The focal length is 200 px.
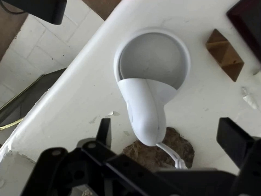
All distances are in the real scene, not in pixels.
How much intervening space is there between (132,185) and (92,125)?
23.5cm

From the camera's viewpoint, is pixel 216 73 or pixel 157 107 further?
pixel 216 73

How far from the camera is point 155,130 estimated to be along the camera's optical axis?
16.3cm

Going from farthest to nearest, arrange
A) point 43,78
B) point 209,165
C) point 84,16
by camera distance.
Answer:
point 43,78 → point 84,16 → point 209,165

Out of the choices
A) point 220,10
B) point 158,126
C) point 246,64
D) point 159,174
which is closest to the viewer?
point 159,174

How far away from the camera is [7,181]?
299 mm

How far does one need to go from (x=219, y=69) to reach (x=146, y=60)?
0.095 m

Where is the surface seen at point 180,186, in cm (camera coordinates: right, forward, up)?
(2.1, 8.4, -3.7)

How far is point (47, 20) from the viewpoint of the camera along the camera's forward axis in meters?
0.263

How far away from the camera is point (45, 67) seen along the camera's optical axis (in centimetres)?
162.5

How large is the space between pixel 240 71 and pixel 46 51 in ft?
5.103

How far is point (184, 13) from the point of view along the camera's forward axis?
0.227 metres

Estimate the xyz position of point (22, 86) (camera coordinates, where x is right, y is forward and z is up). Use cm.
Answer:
(-94.0, 172.0, 10.0)

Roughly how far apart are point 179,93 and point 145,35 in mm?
92

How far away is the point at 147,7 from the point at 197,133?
0.195 m

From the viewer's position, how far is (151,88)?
0.200m

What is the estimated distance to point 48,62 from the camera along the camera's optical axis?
1.602m

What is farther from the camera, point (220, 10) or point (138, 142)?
point (138, 142)

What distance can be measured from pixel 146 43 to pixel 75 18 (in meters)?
1.349

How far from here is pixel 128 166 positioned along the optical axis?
90mm

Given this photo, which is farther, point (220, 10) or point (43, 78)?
point (43, 78)

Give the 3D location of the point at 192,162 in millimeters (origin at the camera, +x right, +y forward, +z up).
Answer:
(99, 322, -105)

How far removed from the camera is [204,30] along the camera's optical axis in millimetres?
235
